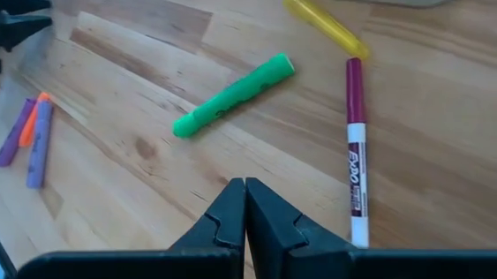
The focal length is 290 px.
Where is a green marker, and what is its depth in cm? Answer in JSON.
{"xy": [276, 70], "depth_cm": 22.4}
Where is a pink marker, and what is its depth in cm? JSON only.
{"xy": [354, 83], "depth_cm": 19.9}
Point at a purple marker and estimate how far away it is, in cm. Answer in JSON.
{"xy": [9, 147], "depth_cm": 42.7}
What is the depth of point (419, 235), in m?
0.18
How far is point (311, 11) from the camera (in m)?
0.22
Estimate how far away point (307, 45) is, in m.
0.23
